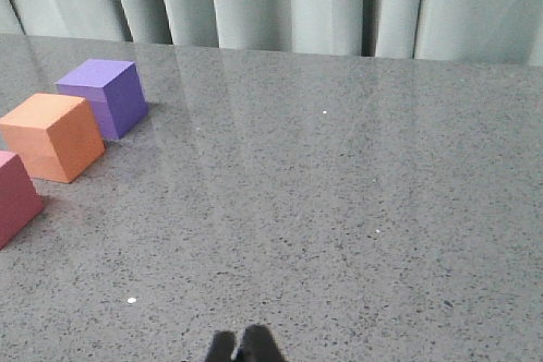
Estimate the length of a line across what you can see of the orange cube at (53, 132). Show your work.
Physical size: about 8.7 cm
Edges: (29, 98), (82, 171)
Apparent size = sqrt((82 - 29)^2 + (171 - 98)^2) = 90 px
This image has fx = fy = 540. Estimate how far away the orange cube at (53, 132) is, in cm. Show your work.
Depth = focal length * physical size / apparent size = 540 * 8.7 / 90 = 52.2 cm
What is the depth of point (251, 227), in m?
0.43
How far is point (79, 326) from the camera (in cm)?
37.0
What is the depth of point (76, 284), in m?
0.40
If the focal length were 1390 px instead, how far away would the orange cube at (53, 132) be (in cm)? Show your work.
Depth = focal length * physical size / apparent size = 1390 * 8.7 / 90 = 134.4 cm
